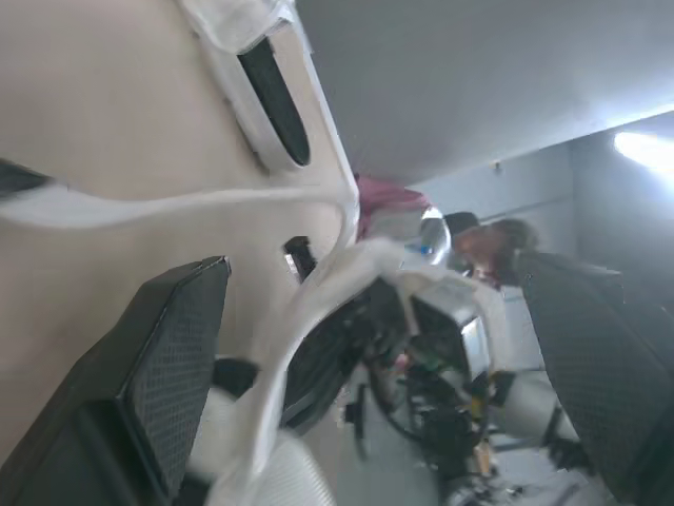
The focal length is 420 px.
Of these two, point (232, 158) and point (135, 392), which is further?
point (232, 158)

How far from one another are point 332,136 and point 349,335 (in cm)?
42.7

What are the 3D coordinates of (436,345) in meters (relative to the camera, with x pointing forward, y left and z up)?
(0.221, -0.052, -0.051)

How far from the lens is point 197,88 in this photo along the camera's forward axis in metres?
0.247

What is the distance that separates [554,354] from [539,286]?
0.015 metres

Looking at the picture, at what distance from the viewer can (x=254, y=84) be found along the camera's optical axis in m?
0.285

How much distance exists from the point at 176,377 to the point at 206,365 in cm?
1.7

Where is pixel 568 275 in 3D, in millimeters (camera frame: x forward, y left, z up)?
(80, -44, -5)

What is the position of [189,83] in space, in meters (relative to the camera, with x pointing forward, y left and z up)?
(0.238, 0.087, 0.095)

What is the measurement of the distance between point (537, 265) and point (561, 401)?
29mm

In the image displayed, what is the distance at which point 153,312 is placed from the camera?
67 mm

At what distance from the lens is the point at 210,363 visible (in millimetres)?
89

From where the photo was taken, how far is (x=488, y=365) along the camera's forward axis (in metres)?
0.220

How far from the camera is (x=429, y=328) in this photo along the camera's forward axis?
0.220m

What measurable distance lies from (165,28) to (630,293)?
0.254 m

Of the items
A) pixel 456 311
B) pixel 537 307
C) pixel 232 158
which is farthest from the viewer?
pixel 232 158

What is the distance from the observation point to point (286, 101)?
317 millimetres

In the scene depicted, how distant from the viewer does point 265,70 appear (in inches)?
11.45

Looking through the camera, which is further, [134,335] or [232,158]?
[232,158]

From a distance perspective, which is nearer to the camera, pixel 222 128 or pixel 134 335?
pixel 134 335

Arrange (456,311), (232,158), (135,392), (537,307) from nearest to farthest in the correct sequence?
(135,392) < (537,307) < (456,311) < (232,158)

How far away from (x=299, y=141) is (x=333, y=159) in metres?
0.257

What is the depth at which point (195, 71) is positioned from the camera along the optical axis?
251mm
